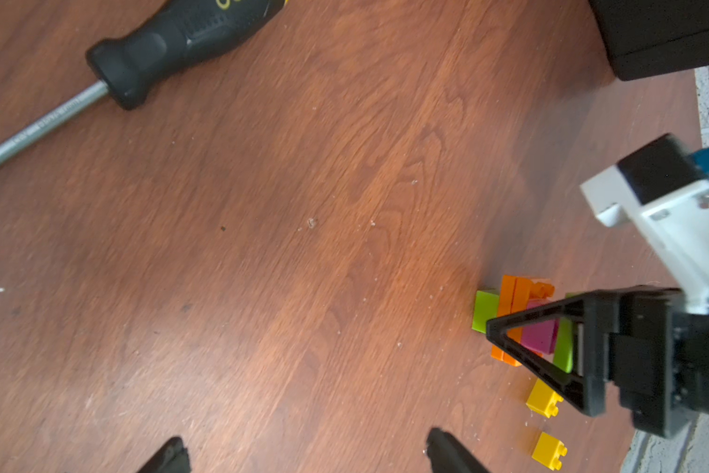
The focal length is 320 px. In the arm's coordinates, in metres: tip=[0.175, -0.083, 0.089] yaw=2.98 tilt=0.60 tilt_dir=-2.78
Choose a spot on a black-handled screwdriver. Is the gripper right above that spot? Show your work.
Black-handled screwdriver: pixel (217, 9)
Spot straight below the gripper: (230, 336)
Offset right in the picture ≈ -0.006 m
Offset up in the picture ≈ 0.135 m
Picture right, in the arm's axes = (cos(yaw), sin(yaw)) = (cos(2.98), sin(2.98)) = (-0.987, 0.161)
Picture up, in the arm's axes = (-sin(yaw), cos(yaw)) = (-0.161, -0.987)
Move = offset right × picture right + offset up × picture up = -0.006 × (-0.987, 0.161) + 0.135 × (-0.161, -0.987) = (-0.016, -0.134) m
Goal = tip + move = (0.175, -0.083) + (-0.016, -0.134) = (0.159, -0.217) m
Length of the move = √((-0.016)² + (-0.134)²) = 0.135 m
Lined up (within 0.02 m)? 0.135 ≥ 0.02, so no
